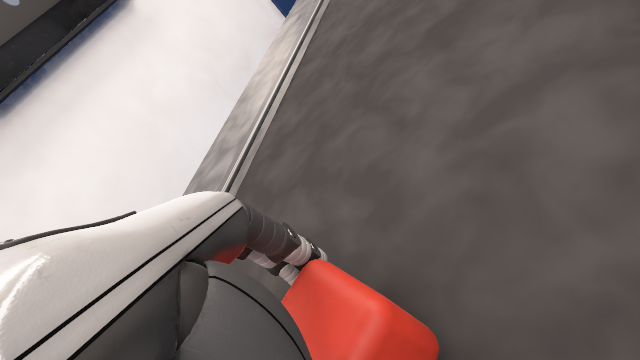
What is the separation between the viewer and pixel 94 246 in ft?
0.211

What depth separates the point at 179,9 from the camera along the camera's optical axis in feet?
8.254

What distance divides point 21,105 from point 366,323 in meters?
2.286

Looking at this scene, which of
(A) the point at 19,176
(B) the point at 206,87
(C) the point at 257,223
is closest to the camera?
(C) the point at 257,223

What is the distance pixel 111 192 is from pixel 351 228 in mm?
2119

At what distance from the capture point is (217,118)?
2.587 metres

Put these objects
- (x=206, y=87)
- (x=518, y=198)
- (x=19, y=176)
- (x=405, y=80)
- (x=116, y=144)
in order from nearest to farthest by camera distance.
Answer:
(x=518, y=198)
(x=405, y=80)
(x=19, y=176)
(x=116, y=144)
(x=206, y=87)

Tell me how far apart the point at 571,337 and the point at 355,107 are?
265 mm

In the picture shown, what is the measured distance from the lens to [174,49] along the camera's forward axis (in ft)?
7.948

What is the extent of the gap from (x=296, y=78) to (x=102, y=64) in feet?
6.852

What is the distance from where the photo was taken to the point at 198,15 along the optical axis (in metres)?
2.634

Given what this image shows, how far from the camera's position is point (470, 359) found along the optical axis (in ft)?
0.488

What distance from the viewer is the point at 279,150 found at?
1.336 ft

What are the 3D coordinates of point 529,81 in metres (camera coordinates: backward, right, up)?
(-0.218, 0.140, 0.066)

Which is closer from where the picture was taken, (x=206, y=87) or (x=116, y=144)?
(x=116, y=144)

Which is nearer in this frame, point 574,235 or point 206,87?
point 574,235

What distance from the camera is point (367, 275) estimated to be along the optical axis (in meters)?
0.212

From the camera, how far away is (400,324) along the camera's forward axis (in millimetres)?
132

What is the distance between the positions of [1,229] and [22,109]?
0.624m

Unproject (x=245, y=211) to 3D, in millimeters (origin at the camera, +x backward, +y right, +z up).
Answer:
(-131, -30, -13)

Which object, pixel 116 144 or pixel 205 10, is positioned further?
pixel 205 10

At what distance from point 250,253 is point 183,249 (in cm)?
10.7

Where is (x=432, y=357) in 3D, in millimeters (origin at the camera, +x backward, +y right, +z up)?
(-148, 51, -80)
